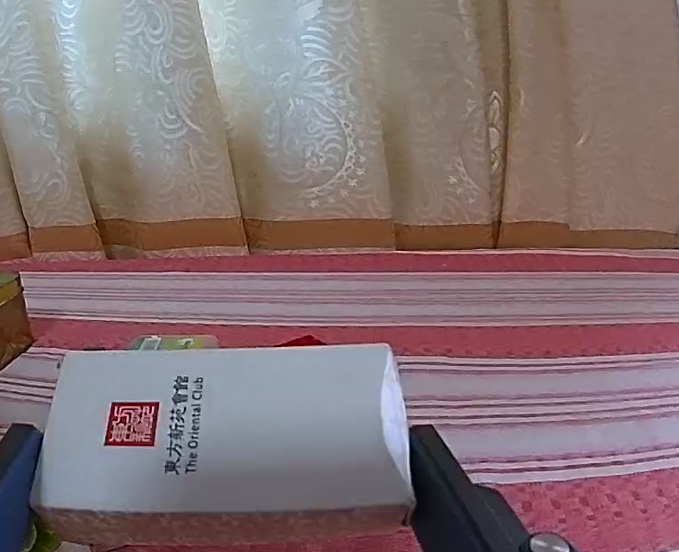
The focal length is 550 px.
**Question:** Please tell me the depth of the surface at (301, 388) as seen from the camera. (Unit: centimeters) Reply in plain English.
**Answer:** From the lens, the surface at (301, 388) is about 11.3 centimeters away.

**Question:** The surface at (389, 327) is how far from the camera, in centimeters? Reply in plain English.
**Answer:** Measured from the camera, the surface at (389, 327) is 39.0 centimeters away.

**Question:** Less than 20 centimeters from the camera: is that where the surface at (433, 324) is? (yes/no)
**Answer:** no

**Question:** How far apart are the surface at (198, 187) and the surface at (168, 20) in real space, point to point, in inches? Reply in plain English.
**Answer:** As the crow flies, the surface at (198, 187) to the surface at (168, 20) is 6.7 inches.

